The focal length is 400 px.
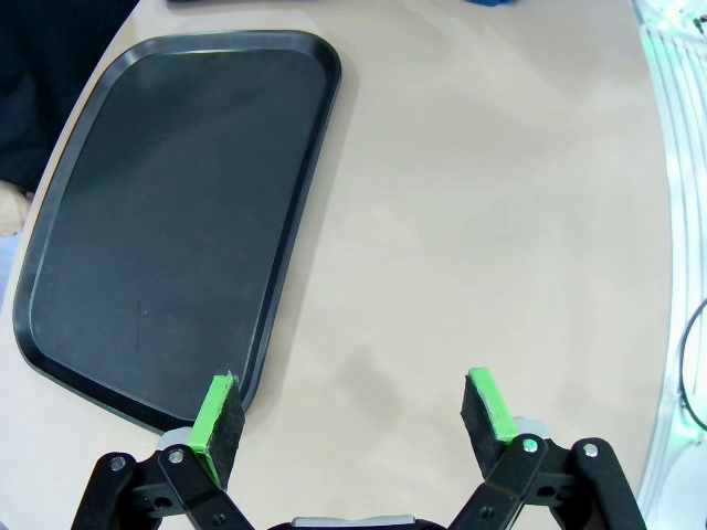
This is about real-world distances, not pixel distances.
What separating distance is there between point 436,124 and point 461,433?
0.228 meters

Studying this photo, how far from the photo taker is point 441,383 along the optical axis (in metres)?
0.253

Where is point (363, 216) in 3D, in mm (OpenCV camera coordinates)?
(8, -40, 283)

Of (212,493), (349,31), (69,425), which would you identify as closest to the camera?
(212,493)

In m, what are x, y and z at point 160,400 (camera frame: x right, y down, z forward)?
(-0.142, 0.095, 0.265)

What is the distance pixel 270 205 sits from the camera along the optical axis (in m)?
0.289

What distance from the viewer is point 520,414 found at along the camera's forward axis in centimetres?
24.3

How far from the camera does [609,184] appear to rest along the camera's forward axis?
270 mm

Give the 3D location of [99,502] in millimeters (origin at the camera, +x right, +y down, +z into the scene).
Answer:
(-62, 57, 73)

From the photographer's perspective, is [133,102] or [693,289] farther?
[133,102]

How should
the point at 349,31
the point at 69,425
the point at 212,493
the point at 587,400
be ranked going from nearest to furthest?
the point at 212,493, the point at 587,400, the point at 69,425, the point at 349,31

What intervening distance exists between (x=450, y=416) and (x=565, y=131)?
24.1 cm

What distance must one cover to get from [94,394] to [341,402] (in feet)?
0.653

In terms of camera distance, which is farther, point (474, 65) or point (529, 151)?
point (474, 65)

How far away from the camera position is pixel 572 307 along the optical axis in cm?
25.4

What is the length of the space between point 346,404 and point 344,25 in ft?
1.069

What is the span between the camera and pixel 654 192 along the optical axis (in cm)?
26.5

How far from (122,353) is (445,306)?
0.248 m

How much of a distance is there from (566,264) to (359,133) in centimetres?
18.4

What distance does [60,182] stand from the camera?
31.5 centimetres

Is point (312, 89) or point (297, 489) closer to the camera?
point (297, 489)

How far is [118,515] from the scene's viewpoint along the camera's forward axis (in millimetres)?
74

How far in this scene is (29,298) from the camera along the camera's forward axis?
0.964 feet
